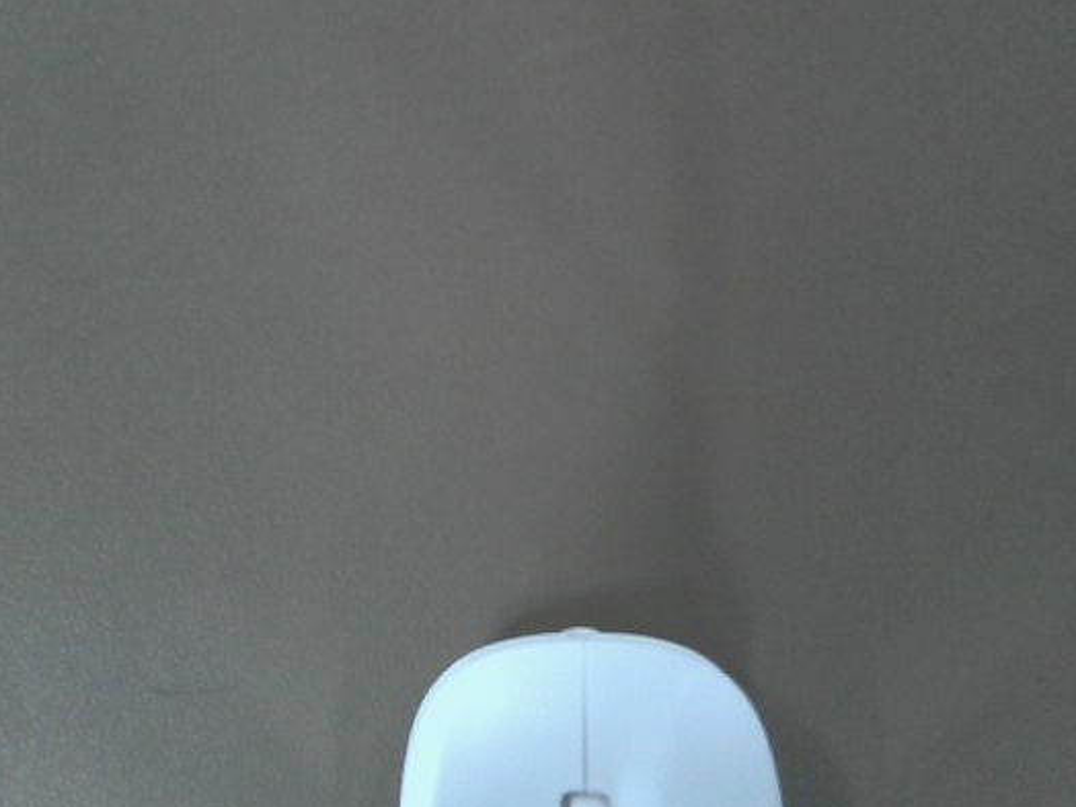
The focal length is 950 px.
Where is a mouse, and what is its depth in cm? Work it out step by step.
Pixel: (588, 805)
Endpoints: (401, 788), (779, 788)
Apparent span = 779 - 401 = 378 px
Physical span ≈ 5.0 cm
Distance = focal length · physical span / apparent span = 950 · 5.0 / 378 = 12.6 cm
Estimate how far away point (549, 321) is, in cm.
15.1
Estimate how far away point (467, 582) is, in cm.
15.4
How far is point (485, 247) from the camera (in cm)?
15.1
